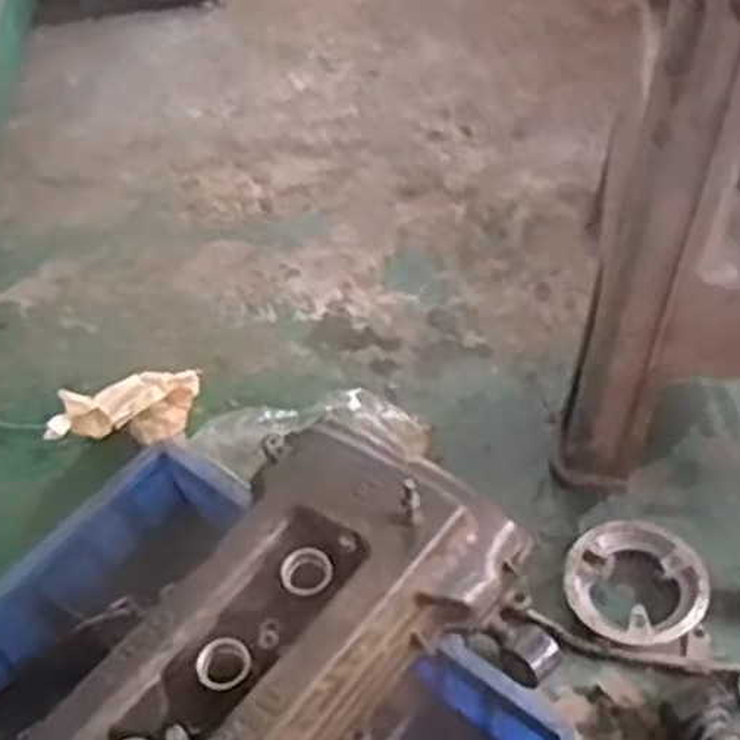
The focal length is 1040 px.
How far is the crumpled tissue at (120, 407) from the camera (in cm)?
105.9
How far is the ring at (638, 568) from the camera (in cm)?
91.6
